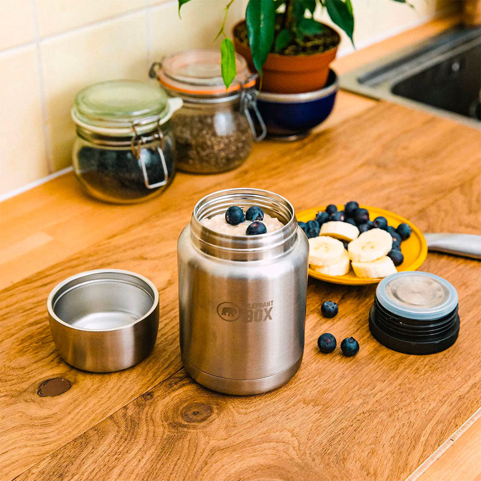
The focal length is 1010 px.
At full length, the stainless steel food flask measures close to 14.8 cm.
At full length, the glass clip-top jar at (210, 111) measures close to 12.5 cm.
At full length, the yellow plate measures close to 11.6 cm.
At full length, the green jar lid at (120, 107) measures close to 9.1 cm.
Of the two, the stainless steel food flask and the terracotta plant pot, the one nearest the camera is the stainless steel food flask.
